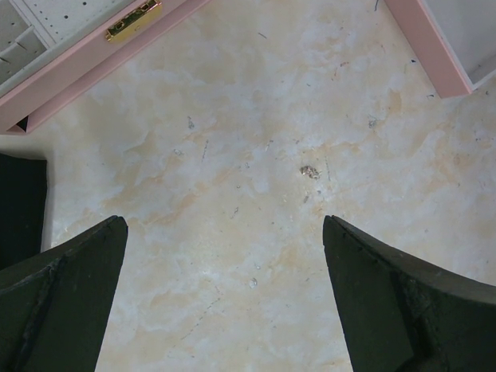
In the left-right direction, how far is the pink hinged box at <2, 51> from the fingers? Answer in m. left 0.122 m
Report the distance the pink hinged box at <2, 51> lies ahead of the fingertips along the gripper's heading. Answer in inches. roughly 3.7 in
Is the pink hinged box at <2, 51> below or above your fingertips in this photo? above
